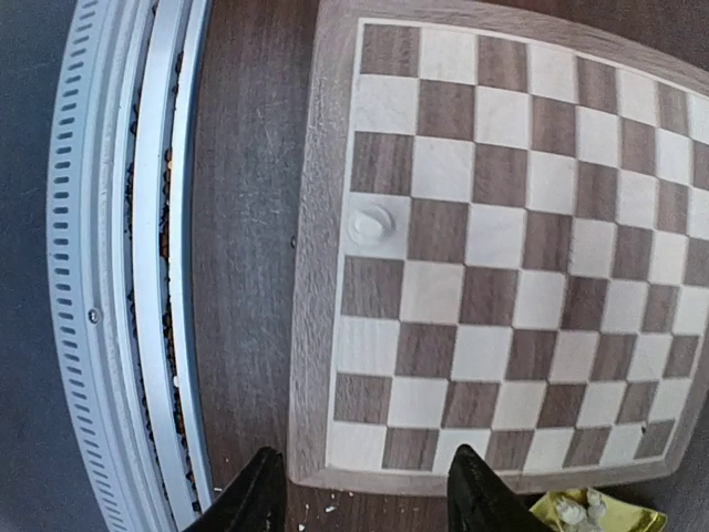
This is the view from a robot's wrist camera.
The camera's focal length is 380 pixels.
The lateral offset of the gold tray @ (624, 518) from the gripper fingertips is 23.2 cm to the right.
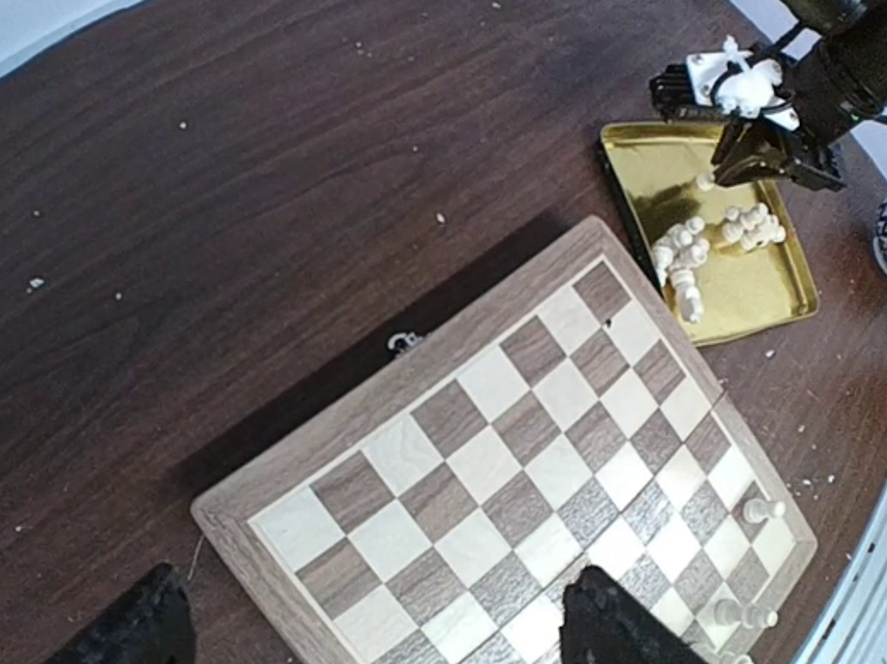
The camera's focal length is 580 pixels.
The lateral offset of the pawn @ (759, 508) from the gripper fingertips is 24.3 cm to the right.
